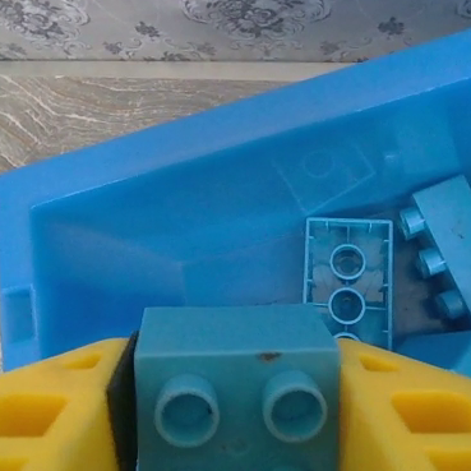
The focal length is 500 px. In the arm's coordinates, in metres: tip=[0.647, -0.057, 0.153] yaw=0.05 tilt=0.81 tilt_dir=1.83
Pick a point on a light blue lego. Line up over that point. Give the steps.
Light blue lego: pixel (236, 382)
Going straight down, the gripper lands at: (229, 366)
Offset right in the picture ≈ 0.005 m
Offset up in the picture ≈ -0.002 m
Picture right, in the arm's axes = (cos(yaw), sin(yaw)) = (cos(0.05), sin(0.05)) = (0.999, 0.050)
Picture up, in the arm's axes = (-sin(yaw), cos(yaw)) = (-0.050, 0.999)
Move = offset right × picture right + offset up × picture up = 0.005 × (0.999, 0.050) + (-0.002) × (-0.050, 0.999) = (0.005, -0.002) m
Target = tip + move = (0.647, -0.057) + (0.005, -0.002) = (0.652, -0.059) m
Length of the move = √(0.005² + (-0.002)²) = 0.005 m
Lined up before moving (within 0.02 m)? 0.005 < 0.02, so yes
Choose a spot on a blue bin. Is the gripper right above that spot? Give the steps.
Blue bin: pixel (183, 212)
Going straight down, the gripper lands at: (229, 366)
Offset right in the picture ≈ -0.023 m
Offset up in the picture ≈ 0.042 m
Picture right, in the arm's axes = (cos(yaw), sin(yaw)) = (cos(0.05), sin(0.05)) = (0.999, 0.050)
Picture up, in the arm's axes = (-sin(yaw), cos(yaw)) = (-0.050, 0.999)
Move = offset right × picture right + offset up × picture up = -0.023 × (0.999, 0.050) + 0.042 × (-0.050, 0.999) = (-0.025, 0.041) m
Target = tip + move = (0.647, -0.057) + (-0.025, 0.041) = (0.622, -0.016) m
Length of the move = √((-0.025)² + 0.041²) = 0.048 m
Lined up (within 0.02 m)? 0.048 ≥ 0.02, so no
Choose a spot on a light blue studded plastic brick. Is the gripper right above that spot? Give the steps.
Light blue studded plastic brick: pixel (347, 266)
Going straight down, the gripper lands at: (229, 366)
Offset right in the picture ≈ 0.024 m
Offset up in the picture ≈ 0.033 m
Picture right, in the arm's axes = (cos(yaw), sin(yaw)) = (cos(0.05), sin(0.05)) = (0.999, 0.050)
Picture up, in the arm's axes = (-sin(yaw), cos(yaw)) = (-0.050, 0.999)
Move = offset right × picture right + offset up × picture up = 0.024 × (0.999, 0.050) + 0.033 × (-0.050, 0.999) = (0.022, 0.034) m
Target = tip + move = (0.647, -0.057) + (0.022, 0.034) = (0.669, -0.023) m
Length of the move = √(0.022² + 0.034²) = 0.040 m
Lined up (within 0.02 m)? 0.040 ≥ 0.02, so no
